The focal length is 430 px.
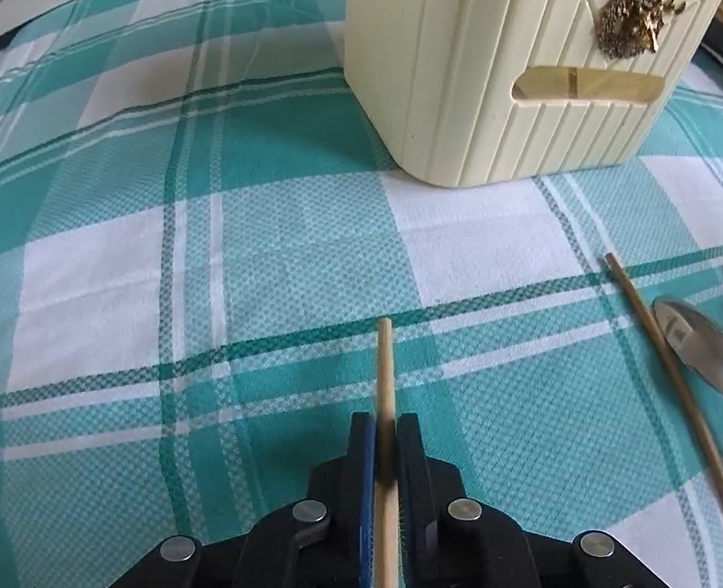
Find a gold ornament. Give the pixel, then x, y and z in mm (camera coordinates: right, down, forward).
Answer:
(634, 16), at (103, -110, 114)

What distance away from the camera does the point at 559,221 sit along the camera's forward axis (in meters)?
0.183

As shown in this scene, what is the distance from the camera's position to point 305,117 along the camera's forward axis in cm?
21.3

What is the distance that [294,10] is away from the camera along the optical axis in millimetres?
293

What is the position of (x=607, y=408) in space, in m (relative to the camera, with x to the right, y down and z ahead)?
(0.093, 0.042, 0.138)

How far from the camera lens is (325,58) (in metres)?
0.247

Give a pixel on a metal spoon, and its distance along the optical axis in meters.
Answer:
(700, 345), 0.141 meters

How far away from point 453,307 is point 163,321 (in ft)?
0.362

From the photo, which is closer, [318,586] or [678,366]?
[318,586]

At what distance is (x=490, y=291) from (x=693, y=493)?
0.122 meters

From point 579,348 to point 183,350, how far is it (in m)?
0.150

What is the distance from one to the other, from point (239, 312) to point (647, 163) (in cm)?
25.0

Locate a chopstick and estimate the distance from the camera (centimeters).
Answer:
(385, 372), 13.0 centimeters

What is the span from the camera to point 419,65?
144 mm

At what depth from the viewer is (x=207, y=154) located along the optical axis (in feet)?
0.645

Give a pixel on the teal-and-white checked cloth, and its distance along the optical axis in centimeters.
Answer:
(108, 275), 16.0 centimeters

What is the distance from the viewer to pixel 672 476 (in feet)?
0.402

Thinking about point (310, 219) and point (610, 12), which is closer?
point (610, 12)

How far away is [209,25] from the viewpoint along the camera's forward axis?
28.0 centimetres

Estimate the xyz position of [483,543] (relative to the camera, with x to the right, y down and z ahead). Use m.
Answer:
(0.021, 0.043, 0.063)

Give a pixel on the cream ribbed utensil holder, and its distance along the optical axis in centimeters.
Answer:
(454,33), 12.4 centimeters

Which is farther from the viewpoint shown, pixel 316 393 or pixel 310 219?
pixel 310 219
